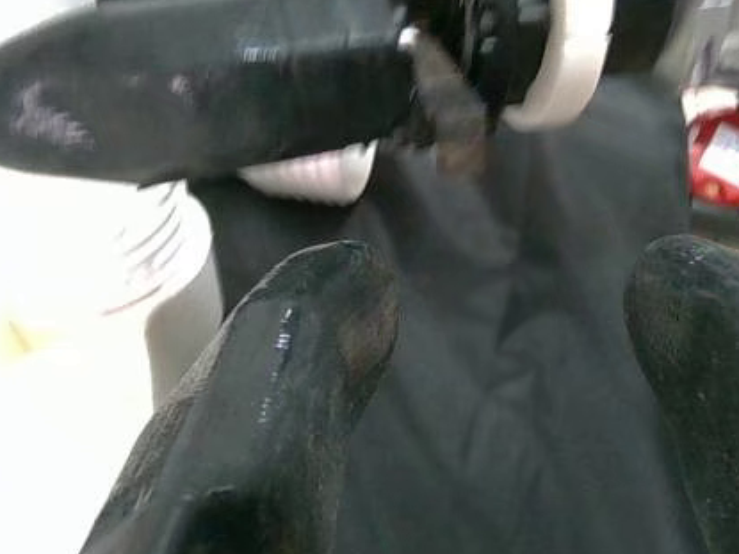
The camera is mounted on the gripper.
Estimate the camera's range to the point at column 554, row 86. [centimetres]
13 cm
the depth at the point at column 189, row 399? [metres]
0.07 m
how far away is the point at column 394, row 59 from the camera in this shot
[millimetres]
106 mm
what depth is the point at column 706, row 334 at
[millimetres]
74 mm
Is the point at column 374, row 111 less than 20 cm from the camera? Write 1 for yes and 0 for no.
1
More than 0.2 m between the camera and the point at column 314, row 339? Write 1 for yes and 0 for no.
0
